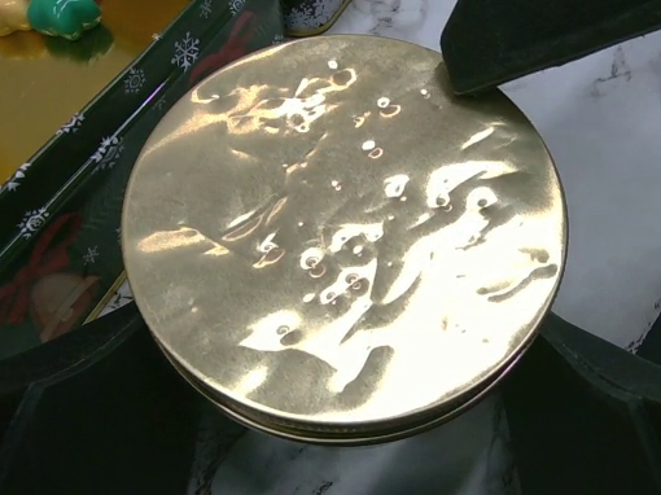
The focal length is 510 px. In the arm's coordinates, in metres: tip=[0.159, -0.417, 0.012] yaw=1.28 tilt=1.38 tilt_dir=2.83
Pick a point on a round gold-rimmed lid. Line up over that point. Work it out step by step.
Round gold-rimmed lid: pixel (345, 228)
Spot straight below the gripper: (360, 295)
Error right in the picture ≈ -0.004 m
Error up in the picture ≈ -0.012 m, after correcting for the viewing angle (in raw pixels, the point is above the landing spot)
Picture right, in the arm's axes = (cos(yaw), sin(yaw)) = (cos(1.28), sin(1.28)) = (0.287, 0.958)
Picture up, in the arm's axes = (-sin(yaw), cos(yaw)) = (-0.958, 0.287)
Move = error right × picture right + error up × picture up = -0.004 × (0.287, 0.958) + (-0.012) × (-0.958, 0.287) = (0.010, -0.007) m
Target = tip + move = (0.159, -0.417) + (0.010, -0.007) = (0.169, -0.424) m
Length of the move = √(0.010² + (-0.007)²) = 0.012 m
Lined up to begin with (within 0.02 m)? 0.012 < 0.02, so yes
